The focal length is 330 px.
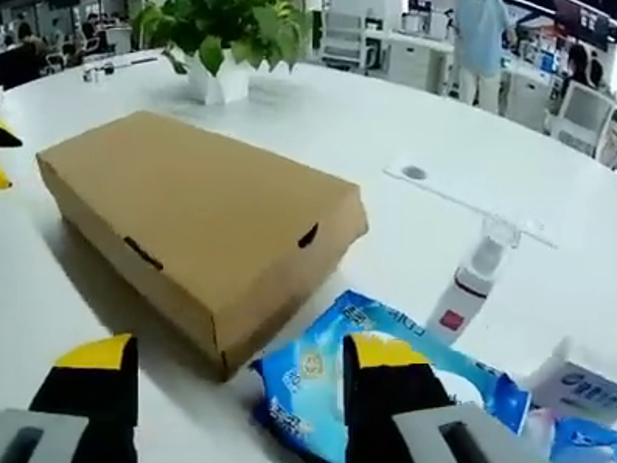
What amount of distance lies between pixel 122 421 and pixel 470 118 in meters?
0.893

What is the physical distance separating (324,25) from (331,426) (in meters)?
3.437

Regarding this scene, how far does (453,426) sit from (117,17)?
7134 millimetres

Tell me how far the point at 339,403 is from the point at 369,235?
21.0 cm

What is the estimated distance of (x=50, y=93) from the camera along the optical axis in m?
0.781

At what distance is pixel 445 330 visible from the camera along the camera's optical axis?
211 millimetres

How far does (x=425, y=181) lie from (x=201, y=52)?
17.00 inches

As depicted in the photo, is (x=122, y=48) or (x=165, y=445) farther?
(x=122, y=48)

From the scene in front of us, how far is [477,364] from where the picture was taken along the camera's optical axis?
0.196m

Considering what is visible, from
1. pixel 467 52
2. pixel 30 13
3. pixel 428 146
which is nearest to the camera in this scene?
pixel 428 146

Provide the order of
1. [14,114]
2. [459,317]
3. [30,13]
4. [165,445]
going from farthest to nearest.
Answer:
1. [30,13]
2. [14,114]
3. [459,317]
4. [165,445]

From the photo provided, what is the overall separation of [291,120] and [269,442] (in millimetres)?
546

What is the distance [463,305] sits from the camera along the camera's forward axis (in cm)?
19.4

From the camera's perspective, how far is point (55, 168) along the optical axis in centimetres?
23.5

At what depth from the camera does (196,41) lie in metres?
0.526

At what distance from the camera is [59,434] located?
0.152ft

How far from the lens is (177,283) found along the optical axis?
6.27 inches

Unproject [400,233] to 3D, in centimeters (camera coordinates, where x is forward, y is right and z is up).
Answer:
(36.0, 10.4, -0.4)

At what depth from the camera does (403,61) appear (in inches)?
105.71

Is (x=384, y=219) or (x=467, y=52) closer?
(x=384, y=219)

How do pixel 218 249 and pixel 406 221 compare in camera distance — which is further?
pixel 406 221

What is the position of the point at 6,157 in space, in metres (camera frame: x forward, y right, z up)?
(0.420, -0.573, 0.130)

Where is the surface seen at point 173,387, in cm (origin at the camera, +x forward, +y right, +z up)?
(19.7, -8.8, -11.3)
